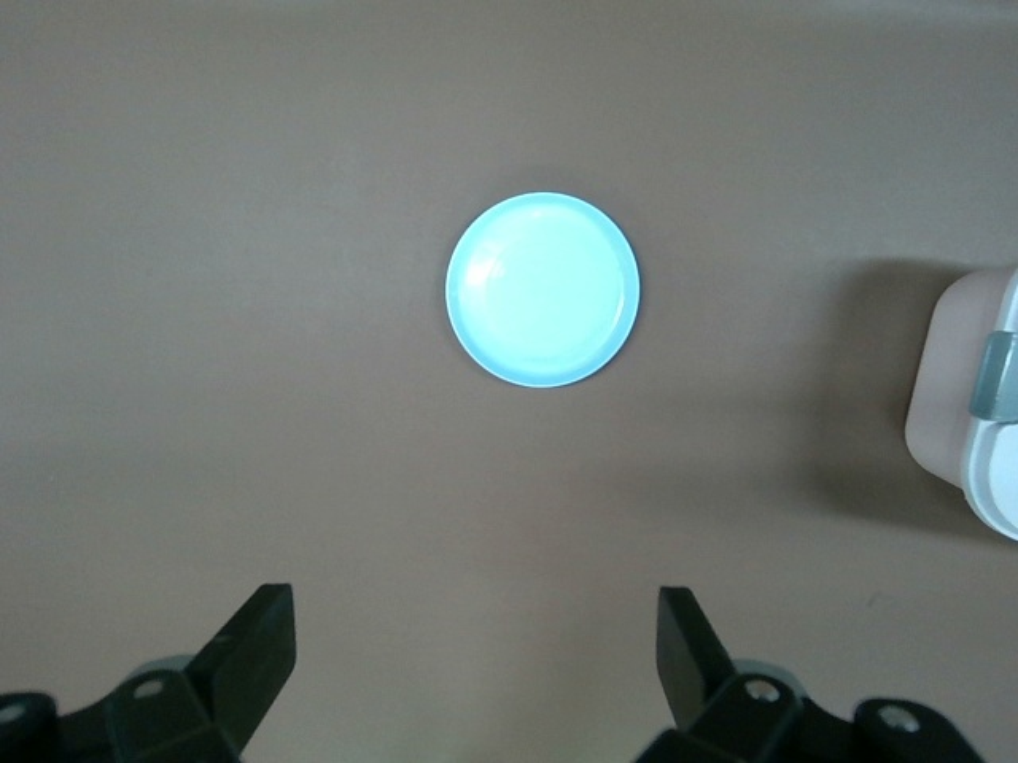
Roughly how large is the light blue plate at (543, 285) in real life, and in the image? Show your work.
True size ≈ 18.6 cm
Opposite edges: (542, 193), (542, 387)
Size in the image = 387 - 193 = 194 px
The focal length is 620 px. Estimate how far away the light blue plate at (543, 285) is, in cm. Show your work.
Depth = focal length * true size / size in the image = 620 * 18.6 / 194 = 59.4 cm
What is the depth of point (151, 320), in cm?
64.0
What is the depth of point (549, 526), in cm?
63.7
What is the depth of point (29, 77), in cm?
61.9
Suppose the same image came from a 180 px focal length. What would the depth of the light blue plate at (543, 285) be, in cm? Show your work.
Depth = focal length * true size / size in the image = 180 * 18.6 / 194 = 17.3 cm
